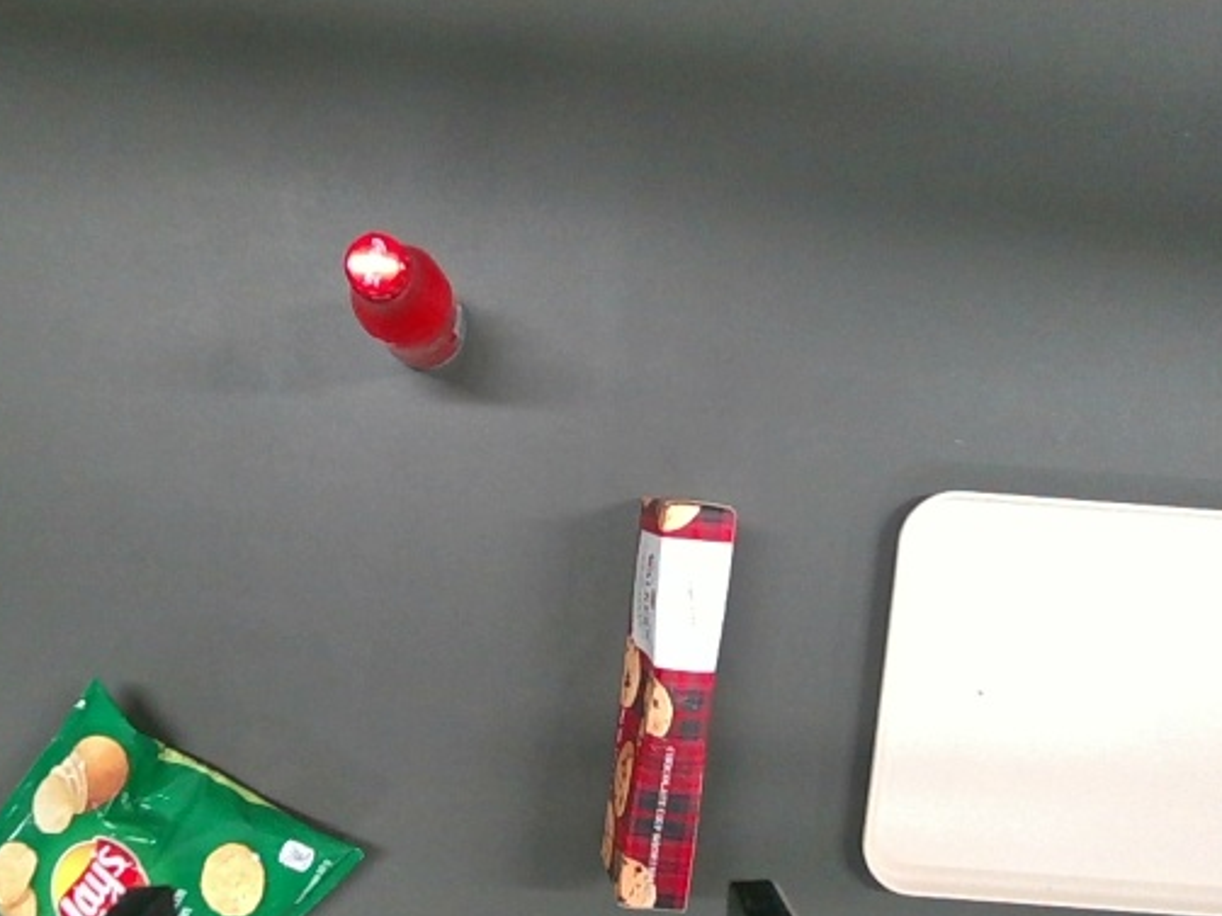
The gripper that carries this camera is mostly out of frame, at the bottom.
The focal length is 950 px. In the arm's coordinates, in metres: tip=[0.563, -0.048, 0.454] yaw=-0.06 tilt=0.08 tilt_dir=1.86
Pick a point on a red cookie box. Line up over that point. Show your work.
Red cookie box: at (669, 705)
Going straight down, the gripper lands at: (511, 602)
Gap right in the image ≈ 0.089 m
Gap up in the image ≈ -0.048 m
Image right, in the arm's axes = (cos(yaw), sin(yaw)) = (cos(-0.06), sin(-0.06)) = (0.998, -0.060)
Image up, in the arm's axes = (-sin(yaw), cos(yaw)) = (0.060, 0.998)
Move = gap right * image right + gap up * image up = 0.089 * (0.998, -0.060) + (-0.048) * (0.060, 0.998) = (0.086, -0.053) m
Goal = tip + move = (0.563, -0.048) + (0.086, -0.053) = (0.649, -0.101) m
Length of the move = sqrt(0.086^2 + (-0.053)^2) = 0.101 m
Lined up before moving (within 0.02 m)? 0.101 >= 0.02, so no
